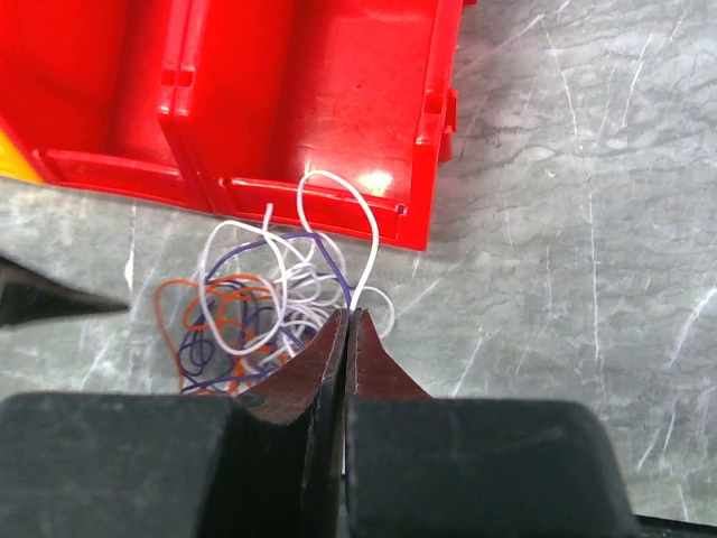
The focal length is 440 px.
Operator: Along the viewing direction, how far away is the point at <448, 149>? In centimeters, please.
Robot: Its depth is about 20.1 centimeters.
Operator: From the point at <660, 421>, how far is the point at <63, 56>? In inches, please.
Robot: Estimated: 15.3 inches.
